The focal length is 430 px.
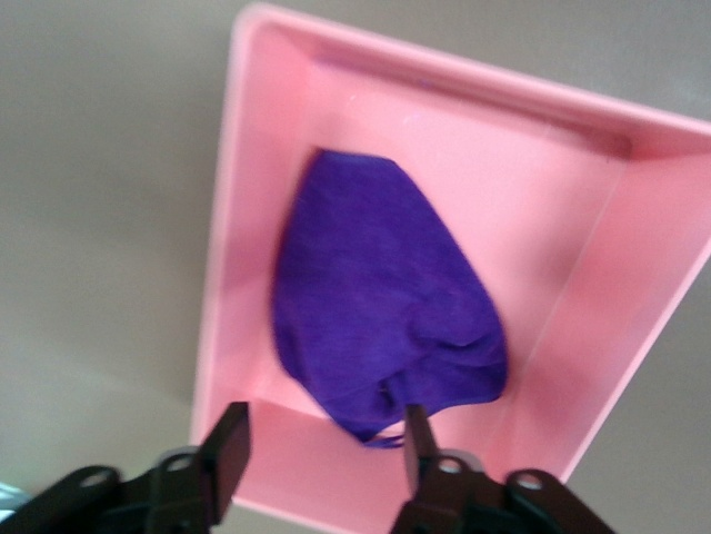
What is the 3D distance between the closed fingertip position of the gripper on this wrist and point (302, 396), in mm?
250

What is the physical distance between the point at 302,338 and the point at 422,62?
0.221 metres

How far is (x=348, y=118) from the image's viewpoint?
0.302 metres

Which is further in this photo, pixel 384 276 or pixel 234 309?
pixel 384 276

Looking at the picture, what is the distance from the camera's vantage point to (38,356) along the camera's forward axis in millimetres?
432

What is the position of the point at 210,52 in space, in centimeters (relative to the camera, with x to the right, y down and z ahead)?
(-10.3, -15.1, 29.8)

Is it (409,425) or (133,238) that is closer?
(409,425)

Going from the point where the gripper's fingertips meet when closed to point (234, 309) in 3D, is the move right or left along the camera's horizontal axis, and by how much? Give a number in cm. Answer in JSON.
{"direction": "left", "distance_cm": 7.2}

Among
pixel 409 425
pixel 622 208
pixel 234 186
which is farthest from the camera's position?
pixel 622 208

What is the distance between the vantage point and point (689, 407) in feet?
1.159

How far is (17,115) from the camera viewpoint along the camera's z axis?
13.19 inches

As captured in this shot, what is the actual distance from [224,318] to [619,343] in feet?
0.797

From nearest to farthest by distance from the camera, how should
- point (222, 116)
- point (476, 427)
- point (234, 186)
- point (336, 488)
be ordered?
point (234, 186), point (222, 116), point (336, 488), point (476, 427)

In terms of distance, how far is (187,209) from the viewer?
34.7 centimetres

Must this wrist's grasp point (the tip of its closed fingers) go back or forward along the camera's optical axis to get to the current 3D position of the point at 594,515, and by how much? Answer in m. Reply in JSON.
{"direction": "back", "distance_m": 0.070}

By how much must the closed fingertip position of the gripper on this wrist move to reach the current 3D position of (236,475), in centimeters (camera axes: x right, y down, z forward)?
(-3.0, 0.9, -2.2)

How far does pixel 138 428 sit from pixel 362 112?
0.397m

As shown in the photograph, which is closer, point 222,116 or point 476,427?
point 222,116

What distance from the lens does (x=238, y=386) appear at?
1.139 ft

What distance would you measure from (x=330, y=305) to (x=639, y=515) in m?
0.360

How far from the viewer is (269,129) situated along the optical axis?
25.4 cm

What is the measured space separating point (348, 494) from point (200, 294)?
20.8 cm

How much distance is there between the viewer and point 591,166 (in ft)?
0.959

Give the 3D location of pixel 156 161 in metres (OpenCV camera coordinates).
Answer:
(-0.158, -0.084, 0.335)

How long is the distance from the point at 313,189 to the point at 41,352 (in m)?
0.339

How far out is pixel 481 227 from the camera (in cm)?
32.1

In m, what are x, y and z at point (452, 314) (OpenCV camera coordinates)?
(0.071, 0.034, 0.326)
